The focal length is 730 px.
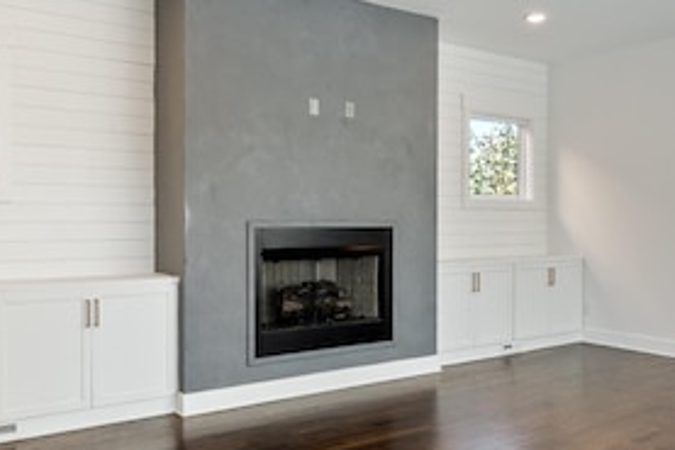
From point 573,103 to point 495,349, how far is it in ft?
9.06

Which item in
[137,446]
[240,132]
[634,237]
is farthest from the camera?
[634,237]

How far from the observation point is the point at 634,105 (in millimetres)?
6825

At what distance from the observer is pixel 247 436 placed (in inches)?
177

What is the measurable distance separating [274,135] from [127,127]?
1030mm

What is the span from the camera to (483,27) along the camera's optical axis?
6.41m

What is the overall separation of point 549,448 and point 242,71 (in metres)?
3.24

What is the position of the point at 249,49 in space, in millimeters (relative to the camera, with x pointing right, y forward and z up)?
(-582, 5264, 1237)

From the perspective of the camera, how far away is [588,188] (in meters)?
7.30

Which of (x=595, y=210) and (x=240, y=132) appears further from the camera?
(x=595, y=210)

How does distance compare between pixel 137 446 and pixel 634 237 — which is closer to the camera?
pixel 137 446

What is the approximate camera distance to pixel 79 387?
15.6 feet

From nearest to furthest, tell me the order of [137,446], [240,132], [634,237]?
[137,446] → [240,132] → [634,237]

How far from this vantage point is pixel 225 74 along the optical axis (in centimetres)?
517

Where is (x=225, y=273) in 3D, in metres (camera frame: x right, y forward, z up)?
(-0.74, 5.18, -0.34)

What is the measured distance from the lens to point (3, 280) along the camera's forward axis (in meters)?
4.97

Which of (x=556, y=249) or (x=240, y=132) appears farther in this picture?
(x=556, y=249)

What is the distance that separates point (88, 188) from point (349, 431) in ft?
8.15

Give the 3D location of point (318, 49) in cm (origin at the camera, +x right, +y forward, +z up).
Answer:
(-11, 556, 132)

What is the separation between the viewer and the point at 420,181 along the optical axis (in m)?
6.06

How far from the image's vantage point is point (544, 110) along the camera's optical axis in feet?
25.4

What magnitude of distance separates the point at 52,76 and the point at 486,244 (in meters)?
4.24

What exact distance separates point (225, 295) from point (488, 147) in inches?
140
